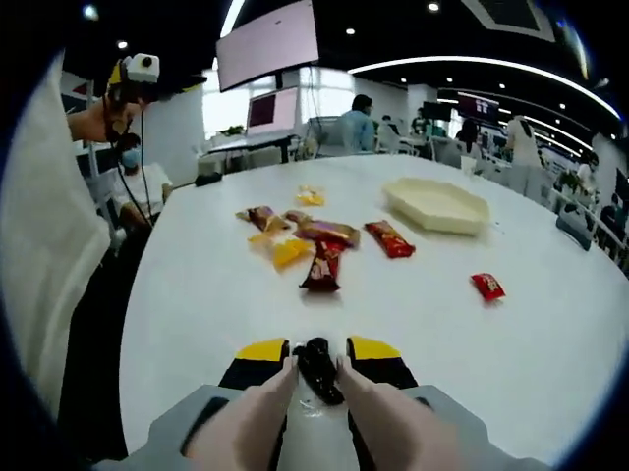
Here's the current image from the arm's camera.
In the depth comparison of the point at column 166, row 351 and the point at column 462, row 297, the closer one is the point at column 166, row 351.
The point at column 168, row 337 lies at a distance from the point at column 465, row 266 of about 32.5 cm.
The z-distance from the camera to the point at column 168, row 337 is 13.4 cm.
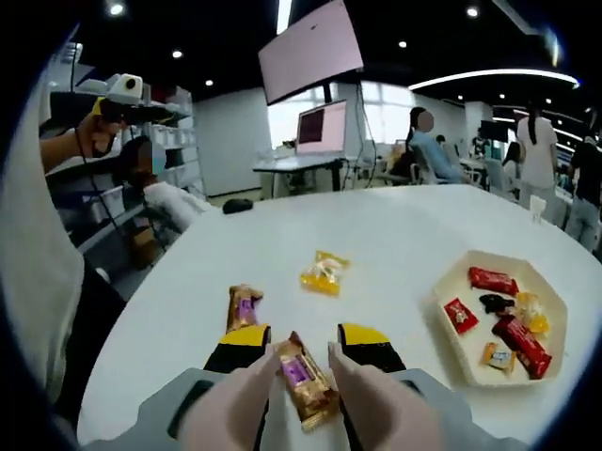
In the depth comparison of the point at column 386, row 231 and the point at column 239, row 185, the closer one is the point at column 386, row 231.
The point at column 404, row 112 lies at a distance from the point at column 229, row 225 of about 555.5 cm.
The z-distance from the camera to the point at column 222, row 301 is 22.7 cm.
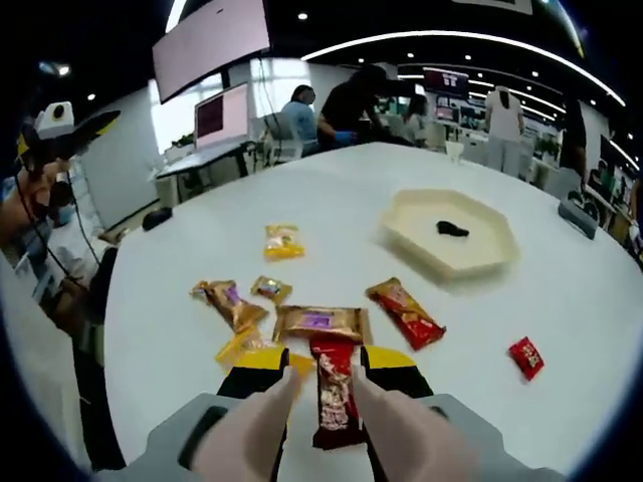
In the depth comparison of the point at column 469, row 193 and the point at column 492, row 140, the closer one is the point at column 469, row 193.
The point at column 453, row 116 lies at a distance from the point at column 492, row 140 of about 89.8 cm.
The z-distance from the camera to the point at column 425, row 203 is 33.7 cm.
